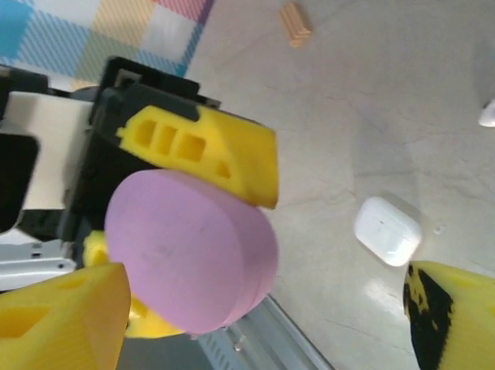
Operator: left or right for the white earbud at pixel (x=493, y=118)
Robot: right
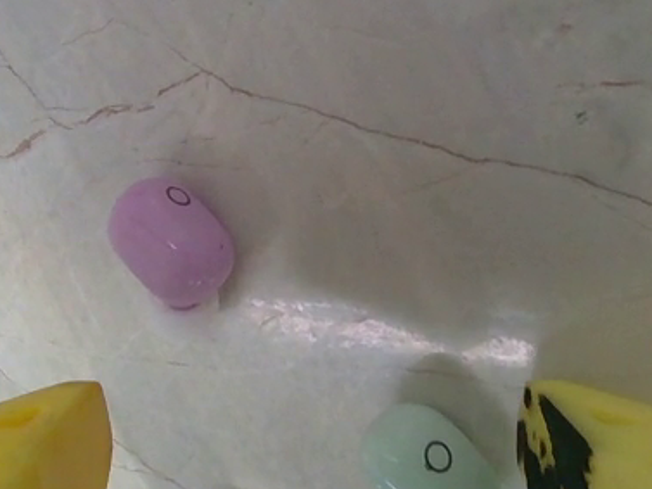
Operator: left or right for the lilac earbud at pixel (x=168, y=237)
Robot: left
